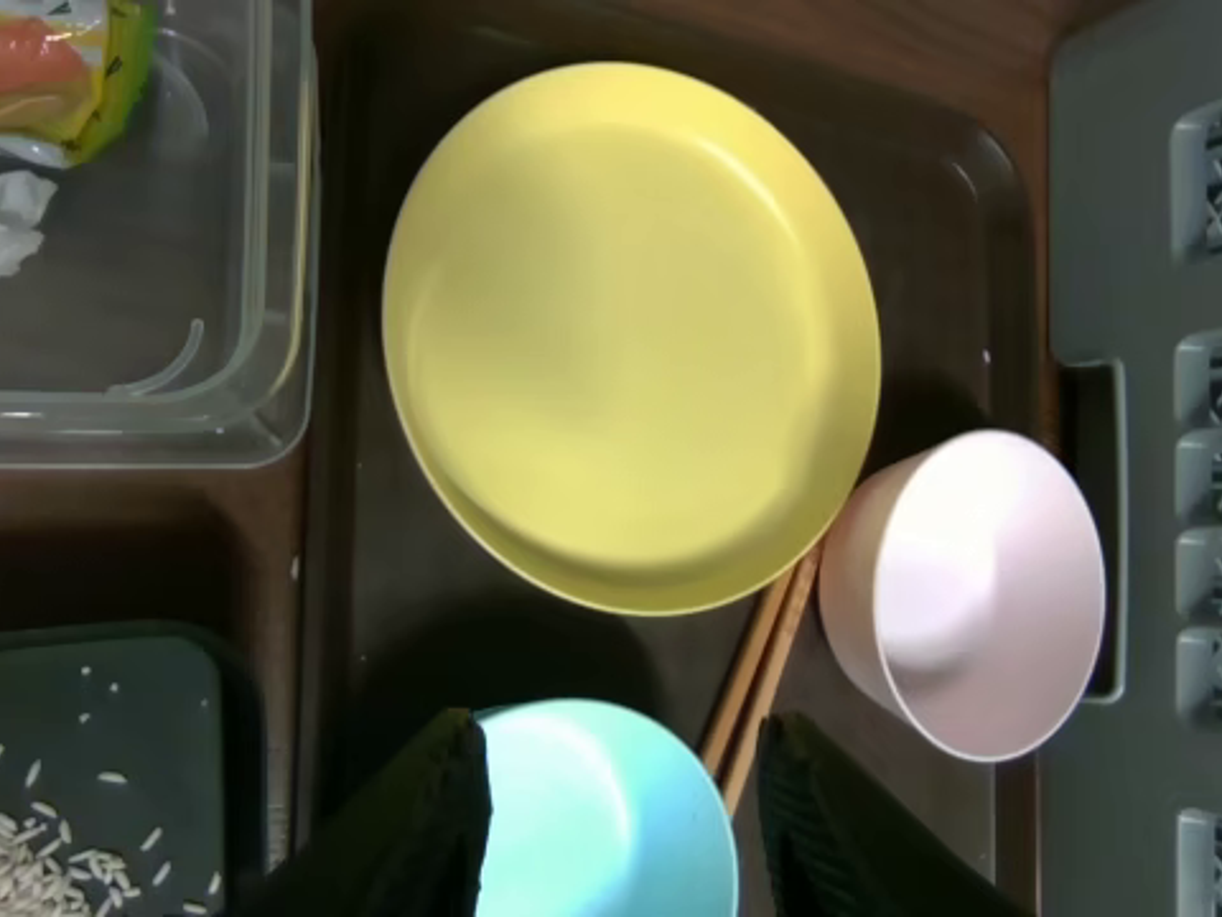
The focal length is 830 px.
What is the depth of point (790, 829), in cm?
7.1
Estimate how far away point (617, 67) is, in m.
0.272
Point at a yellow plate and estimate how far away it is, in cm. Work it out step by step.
Pixel: (637, 352)
Edges: (632, 67), (632, 612)
Apparent size = 612 - 67 = 545 px
Physical size ~ 18.1 cm
Distance from the camera = focal length * physical size / apparent size = 830 * 18.1 / 545 = 27.6 cm
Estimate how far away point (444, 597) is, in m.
0.261
